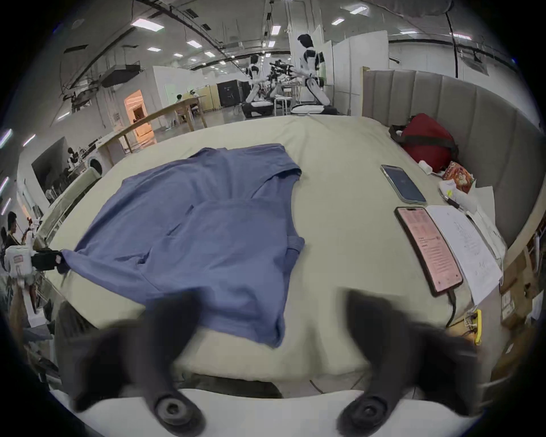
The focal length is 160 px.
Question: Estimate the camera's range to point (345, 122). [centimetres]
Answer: That's 68.8 cm.

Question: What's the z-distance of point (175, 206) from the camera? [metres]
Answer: I'd say 0.289 m.

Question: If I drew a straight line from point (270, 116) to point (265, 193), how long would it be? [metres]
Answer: About 3.701 m, straight-line.

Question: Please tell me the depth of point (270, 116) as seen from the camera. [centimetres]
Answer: 319.4 cm from the camera.

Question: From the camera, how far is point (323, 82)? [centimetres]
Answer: About 176.5 cm from the camera.

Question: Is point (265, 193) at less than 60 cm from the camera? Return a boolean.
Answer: True

